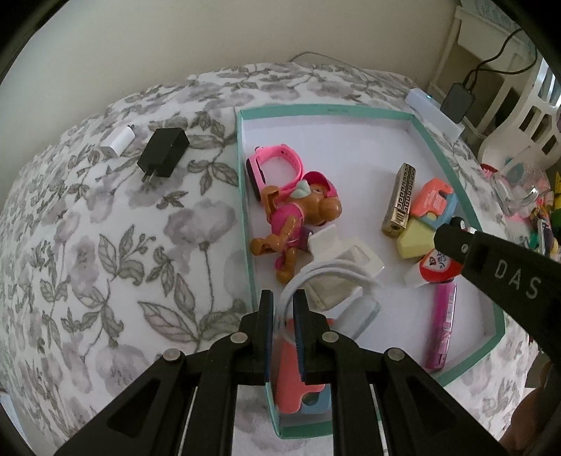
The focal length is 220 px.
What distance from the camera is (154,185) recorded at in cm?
19.9

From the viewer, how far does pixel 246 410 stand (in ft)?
0.405

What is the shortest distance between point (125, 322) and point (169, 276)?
64mm

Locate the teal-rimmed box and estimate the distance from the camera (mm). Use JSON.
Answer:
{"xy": [242, 182], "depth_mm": 167}

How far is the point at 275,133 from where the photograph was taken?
0.216 metres

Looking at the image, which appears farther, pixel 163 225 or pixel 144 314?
pixel 163 225

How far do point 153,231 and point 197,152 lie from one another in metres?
0.101

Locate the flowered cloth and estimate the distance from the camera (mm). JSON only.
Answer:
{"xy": [105, 228], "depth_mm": 180}

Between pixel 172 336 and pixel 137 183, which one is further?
pixel 137 183

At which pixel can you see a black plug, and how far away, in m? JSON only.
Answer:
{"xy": [162, 152], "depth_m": 0.184}

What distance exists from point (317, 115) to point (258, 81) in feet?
0.492

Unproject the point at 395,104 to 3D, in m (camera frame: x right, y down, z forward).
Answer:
(0.191, -0.225, 0.265)

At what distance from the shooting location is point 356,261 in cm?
13.7

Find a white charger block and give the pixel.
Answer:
[347, 255]

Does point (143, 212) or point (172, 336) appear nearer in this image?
point (172, 336)

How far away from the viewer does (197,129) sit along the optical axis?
0.230 meters

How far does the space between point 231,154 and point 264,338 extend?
191 millimetres

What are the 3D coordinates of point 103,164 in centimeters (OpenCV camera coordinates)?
(-24.8, -10.8, 21.4)

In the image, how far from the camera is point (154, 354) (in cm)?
13.7

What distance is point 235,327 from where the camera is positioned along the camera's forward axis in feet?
0.489

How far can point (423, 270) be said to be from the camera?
0.130m
